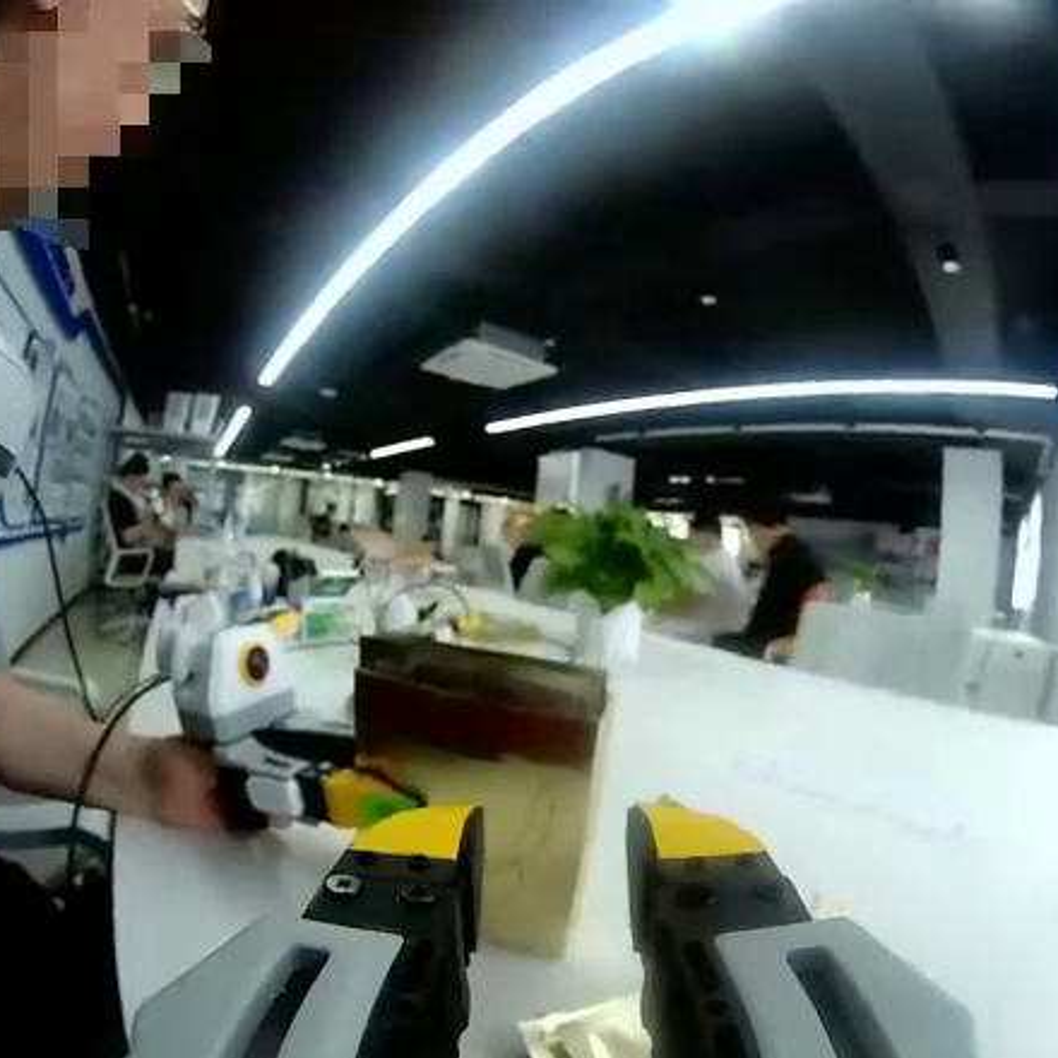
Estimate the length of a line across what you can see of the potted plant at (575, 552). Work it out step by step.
Real size ≈ 27.4 cm
Endpoints: (537, 520), (641, 609)
Apparent size = sqrt((641 - 537)^2 + (609 - 520)^2) = 137 px
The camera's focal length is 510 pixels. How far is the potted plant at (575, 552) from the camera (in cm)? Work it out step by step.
Depth = focal length * real size / apparent size = 510 * 27.4 / 137 = 102.0 cm
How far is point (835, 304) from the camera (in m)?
2.620
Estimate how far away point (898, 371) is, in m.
3.111
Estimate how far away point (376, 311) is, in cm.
340.4
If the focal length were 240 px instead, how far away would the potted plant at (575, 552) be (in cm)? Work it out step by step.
Depth = focal length * real size / apparent size = 240 * 27.4 / 137 = 48.0 cm
